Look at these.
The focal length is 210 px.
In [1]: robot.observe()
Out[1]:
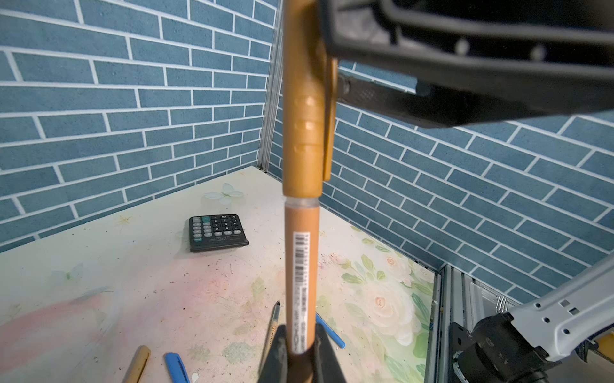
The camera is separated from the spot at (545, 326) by 293 mm.
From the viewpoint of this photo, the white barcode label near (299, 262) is 72 mm away.
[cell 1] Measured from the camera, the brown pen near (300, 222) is 69 mm away.
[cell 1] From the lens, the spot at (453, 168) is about 564 mm away.
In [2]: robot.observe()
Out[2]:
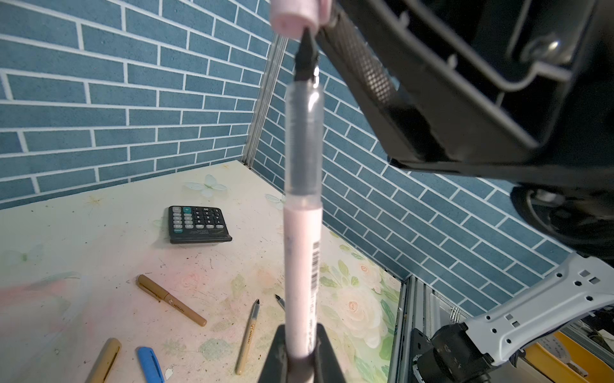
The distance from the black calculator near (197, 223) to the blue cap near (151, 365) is 262 mm.
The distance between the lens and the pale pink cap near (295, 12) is 53 mm.
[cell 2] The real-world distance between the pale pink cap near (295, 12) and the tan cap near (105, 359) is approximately 407 mm.
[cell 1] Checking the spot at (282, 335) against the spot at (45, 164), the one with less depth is the spot at (282, 335).
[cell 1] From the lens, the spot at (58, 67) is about 345 mm away.
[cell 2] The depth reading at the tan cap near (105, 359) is 279 mm.
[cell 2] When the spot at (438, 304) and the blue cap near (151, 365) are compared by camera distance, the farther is the spot at (438, 304).
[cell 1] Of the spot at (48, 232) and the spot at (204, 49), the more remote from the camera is the spot at (204, 49).
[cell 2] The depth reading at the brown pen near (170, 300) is 363 mm.
